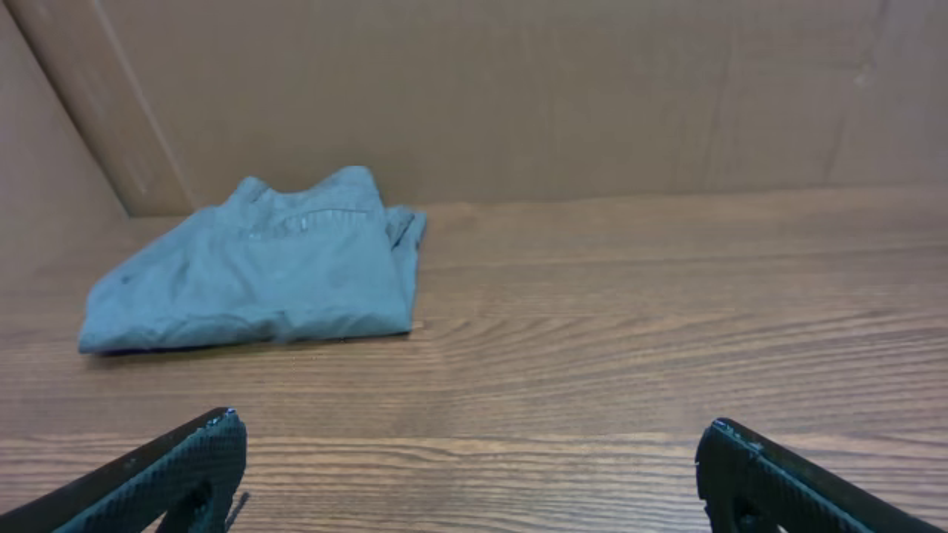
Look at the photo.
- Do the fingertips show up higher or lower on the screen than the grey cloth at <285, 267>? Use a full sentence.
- The fingertips are lower in the frame.
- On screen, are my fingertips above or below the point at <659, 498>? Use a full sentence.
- The fingertips appear above the point at <659, 498> in the photo.
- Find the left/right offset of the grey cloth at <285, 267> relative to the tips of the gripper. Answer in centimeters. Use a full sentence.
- To line the gripper up with the grey cloth at <285, 267>, it needs to move 17.1 centimeters to the left.
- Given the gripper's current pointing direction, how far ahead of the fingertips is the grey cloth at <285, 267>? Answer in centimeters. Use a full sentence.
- Along the tool axis, the grey cloth at <285, 267> sits beyond the tool tip by 31.7 centimeters.
